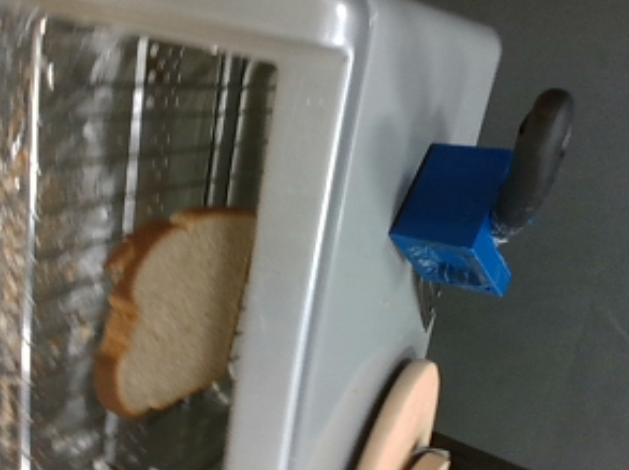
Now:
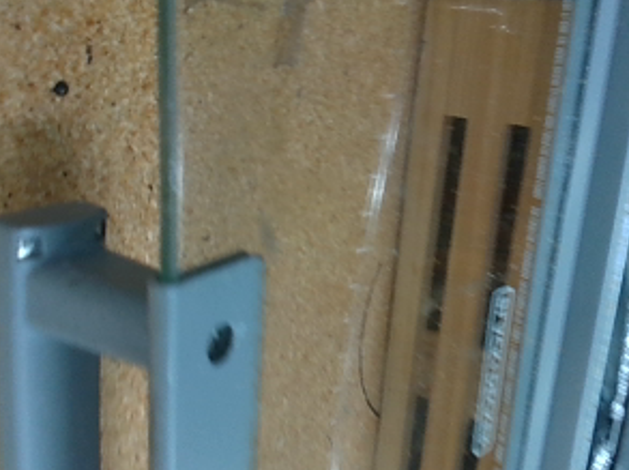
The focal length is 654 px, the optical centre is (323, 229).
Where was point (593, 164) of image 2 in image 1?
out of view
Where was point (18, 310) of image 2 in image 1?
out of view
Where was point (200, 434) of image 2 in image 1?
out of view
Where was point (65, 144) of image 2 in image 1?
out of view
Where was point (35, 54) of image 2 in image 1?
out of view
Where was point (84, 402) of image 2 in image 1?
out of view
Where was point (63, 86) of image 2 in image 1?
out of view
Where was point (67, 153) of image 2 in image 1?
out of view
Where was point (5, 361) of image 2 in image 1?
out of view
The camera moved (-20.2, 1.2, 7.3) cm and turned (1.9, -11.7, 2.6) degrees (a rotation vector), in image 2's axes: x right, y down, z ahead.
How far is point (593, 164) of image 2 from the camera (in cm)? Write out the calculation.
Same point in image 1: out of view, so can't triangulate
Depth ~ 22.7 cm
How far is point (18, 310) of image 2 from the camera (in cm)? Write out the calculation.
Same point in image 1: out of view, so can't triangulate
Depth ~ 12.3 cm
